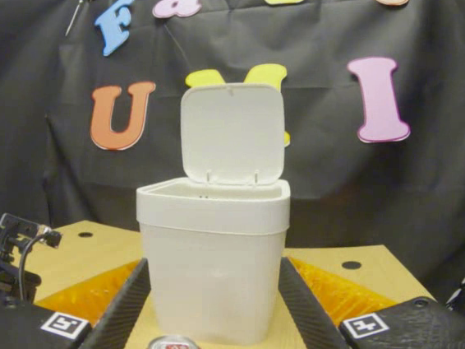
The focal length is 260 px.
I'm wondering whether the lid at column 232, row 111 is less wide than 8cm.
No.
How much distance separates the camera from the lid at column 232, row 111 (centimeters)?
47.5cm.
